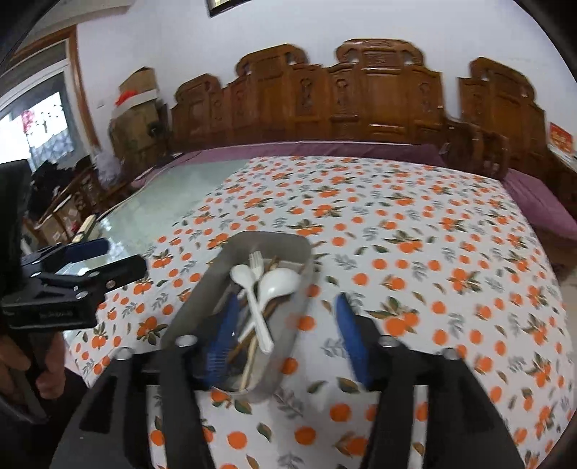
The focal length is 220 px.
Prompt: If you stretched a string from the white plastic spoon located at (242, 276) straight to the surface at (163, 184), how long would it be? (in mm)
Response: 712 millimeters.

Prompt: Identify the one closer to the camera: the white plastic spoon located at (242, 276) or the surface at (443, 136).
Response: The white plastic spoon located at (242, 276).

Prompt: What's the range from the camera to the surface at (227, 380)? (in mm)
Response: 207 millimeters.

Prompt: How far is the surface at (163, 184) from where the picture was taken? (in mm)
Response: 779 millimeters.

